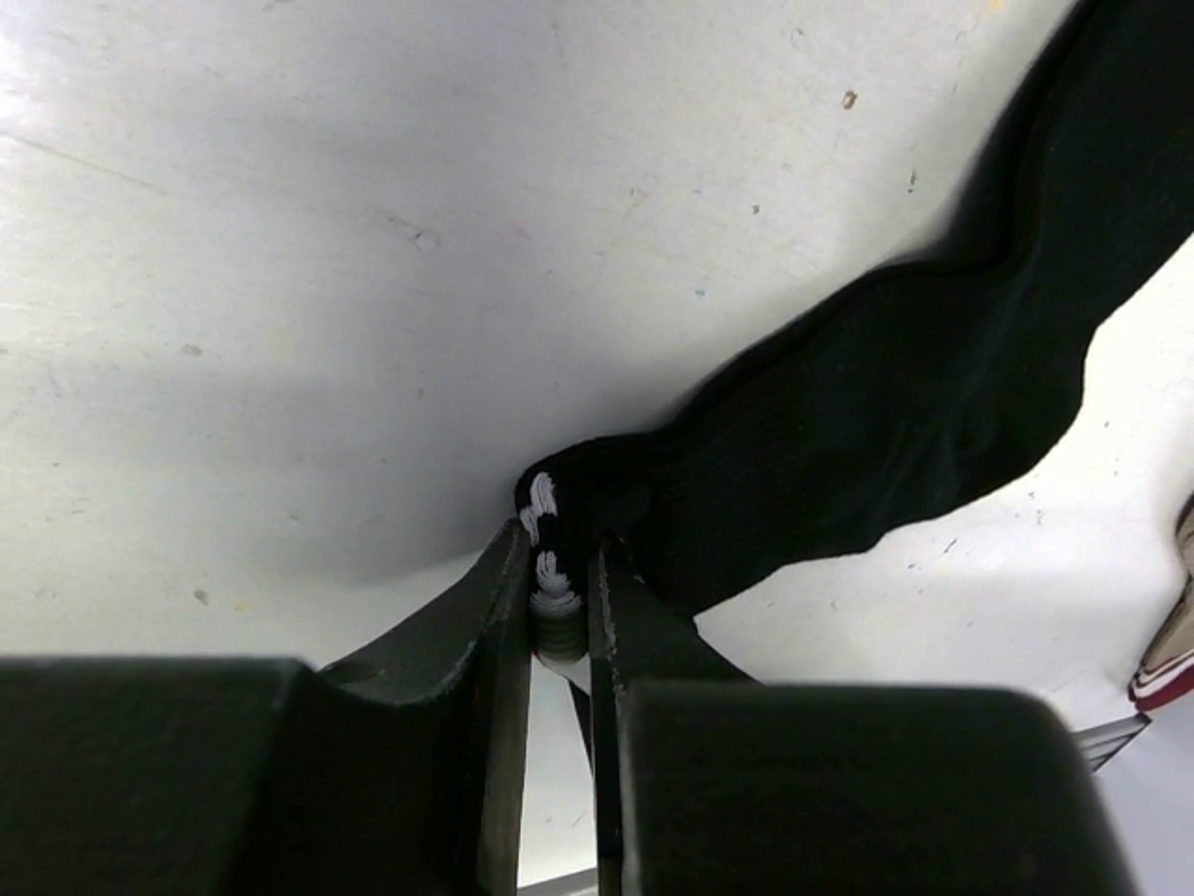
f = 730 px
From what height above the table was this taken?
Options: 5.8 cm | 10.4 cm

10.4 cm

